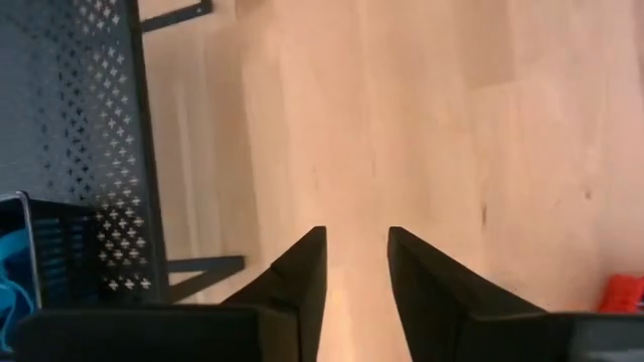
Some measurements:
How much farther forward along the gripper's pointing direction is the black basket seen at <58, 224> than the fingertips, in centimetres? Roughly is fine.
13
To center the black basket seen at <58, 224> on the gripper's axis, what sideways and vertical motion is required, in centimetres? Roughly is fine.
left by 22; down by 6
